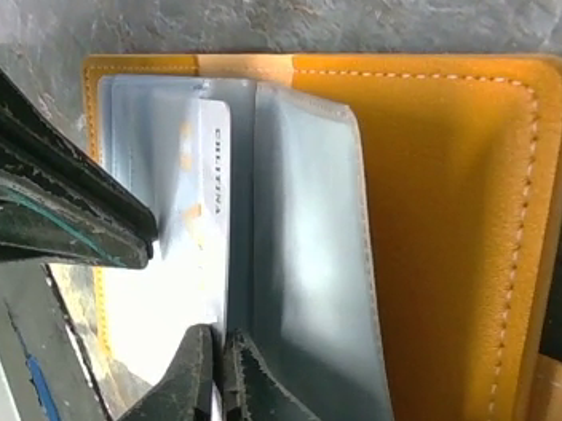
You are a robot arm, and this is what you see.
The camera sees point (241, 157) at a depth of 14 centimetres.
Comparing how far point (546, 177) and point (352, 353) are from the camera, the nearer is point (546, 177).
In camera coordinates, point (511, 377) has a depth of 10 centimetres.
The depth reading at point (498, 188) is 9 centimetres.
